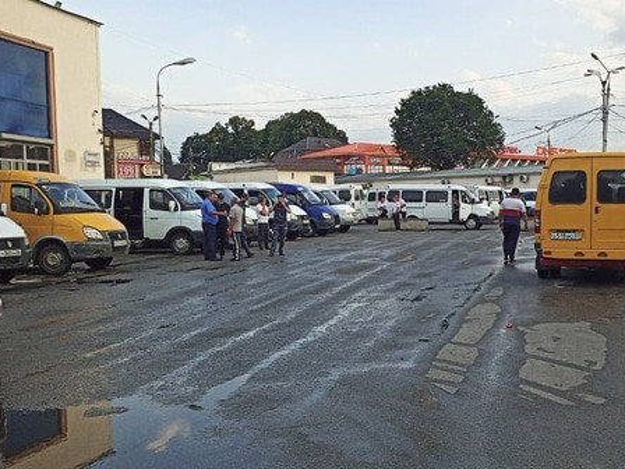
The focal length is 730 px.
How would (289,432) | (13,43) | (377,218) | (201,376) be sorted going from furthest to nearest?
(377,218), (13,43), (201,376), (289,432)

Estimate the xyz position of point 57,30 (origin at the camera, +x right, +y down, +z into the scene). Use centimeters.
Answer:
(-886, -712, 2593)

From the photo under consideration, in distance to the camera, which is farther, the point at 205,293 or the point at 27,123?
the point at 27,123

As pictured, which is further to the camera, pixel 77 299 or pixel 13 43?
pixel 13 43

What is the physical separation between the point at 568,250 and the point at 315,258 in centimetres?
737

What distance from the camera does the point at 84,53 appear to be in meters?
27.3

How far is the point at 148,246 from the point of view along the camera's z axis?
2085cm

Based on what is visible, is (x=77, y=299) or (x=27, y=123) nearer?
(x=77, y=299)

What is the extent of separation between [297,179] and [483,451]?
184ft

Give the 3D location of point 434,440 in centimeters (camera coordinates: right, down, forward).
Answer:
(80, 134, 473)

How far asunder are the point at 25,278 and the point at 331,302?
781cm

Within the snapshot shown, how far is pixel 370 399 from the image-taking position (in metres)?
5.68

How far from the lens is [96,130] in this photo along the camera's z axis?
27860 millimetres

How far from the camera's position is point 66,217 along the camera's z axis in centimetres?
1586

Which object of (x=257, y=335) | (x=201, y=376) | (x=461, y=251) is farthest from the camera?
(x=461, y=251)

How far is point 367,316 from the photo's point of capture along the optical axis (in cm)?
950

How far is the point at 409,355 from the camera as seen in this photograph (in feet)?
23.5

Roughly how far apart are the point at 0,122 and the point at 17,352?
17.4 metres

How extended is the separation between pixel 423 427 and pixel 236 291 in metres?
7.62

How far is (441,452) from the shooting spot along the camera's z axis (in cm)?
450

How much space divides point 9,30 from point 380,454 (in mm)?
22811

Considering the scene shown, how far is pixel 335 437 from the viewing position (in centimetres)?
485

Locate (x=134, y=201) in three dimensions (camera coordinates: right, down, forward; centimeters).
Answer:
(-498, -92, 2076)
